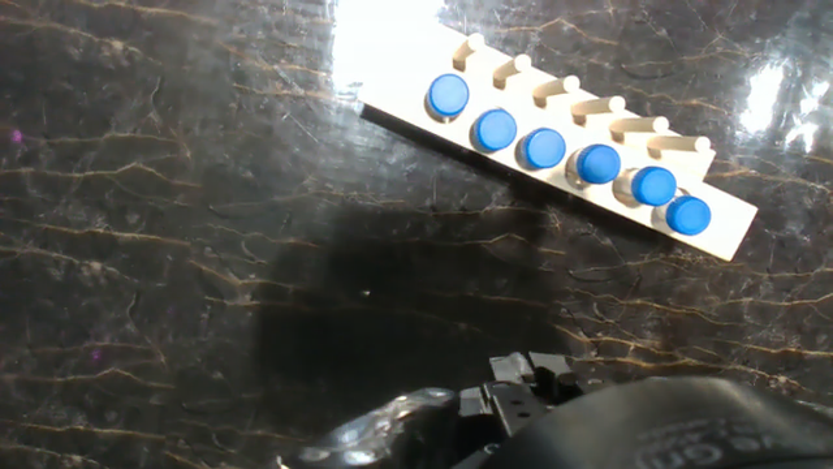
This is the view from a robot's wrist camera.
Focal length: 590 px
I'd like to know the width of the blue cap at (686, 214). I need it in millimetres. roughly 21 millimetres
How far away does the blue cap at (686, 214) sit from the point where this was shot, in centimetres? Its depth is about 31.0 centimetres.
